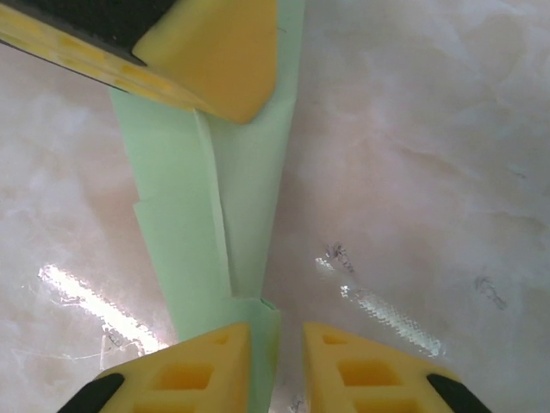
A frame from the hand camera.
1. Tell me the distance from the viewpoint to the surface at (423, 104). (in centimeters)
Approx. 12.3 cm
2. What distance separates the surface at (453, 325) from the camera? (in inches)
Approx. 4.6 in
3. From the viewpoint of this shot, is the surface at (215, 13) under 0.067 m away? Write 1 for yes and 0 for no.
1
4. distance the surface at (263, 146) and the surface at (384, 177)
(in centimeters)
Approx. 5.0 cm
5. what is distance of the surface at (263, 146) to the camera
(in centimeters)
Approx. 9.6 cm
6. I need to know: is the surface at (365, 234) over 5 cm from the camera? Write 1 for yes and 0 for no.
1
